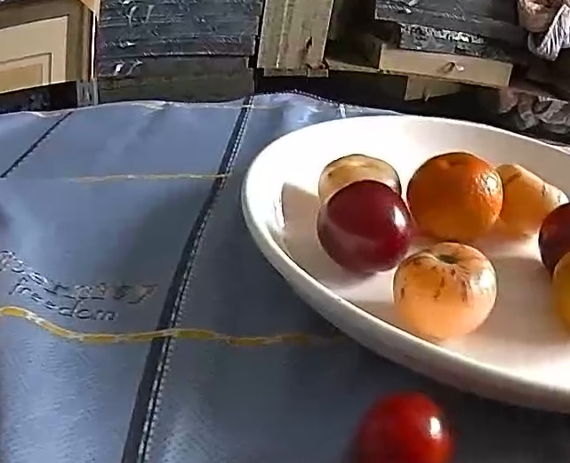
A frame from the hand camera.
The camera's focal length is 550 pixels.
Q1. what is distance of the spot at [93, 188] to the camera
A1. The range from the camera to the spot at [93, 188] is 32.8 cm.

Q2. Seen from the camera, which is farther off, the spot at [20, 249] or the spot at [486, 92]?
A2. Looking at the spot at [20, 249] and the spot at [486, 92], the one further back is the spot at [486, 92].

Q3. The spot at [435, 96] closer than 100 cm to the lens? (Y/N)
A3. N

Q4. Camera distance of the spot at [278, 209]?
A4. The estimated depth of the spot at [278, 209] from the camera is 25.6 cm.

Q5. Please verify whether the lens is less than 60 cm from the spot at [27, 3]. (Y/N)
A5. N

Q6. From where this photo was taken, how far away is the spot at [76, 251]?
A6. Measured from the camera, the spot at [76, 251] is 26.4 cm away.

